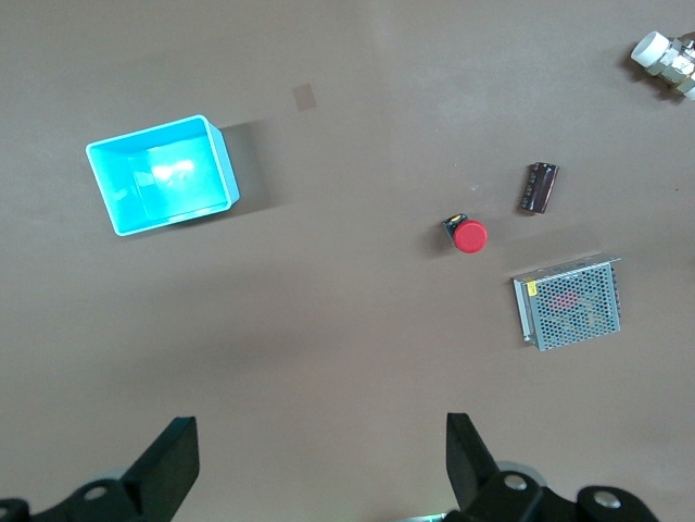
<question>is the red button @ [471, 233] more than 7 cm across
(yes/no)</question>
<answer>no</answer>
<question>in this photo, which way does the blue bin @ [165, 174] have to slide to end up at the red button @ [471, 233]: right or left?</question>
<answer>right</answer>
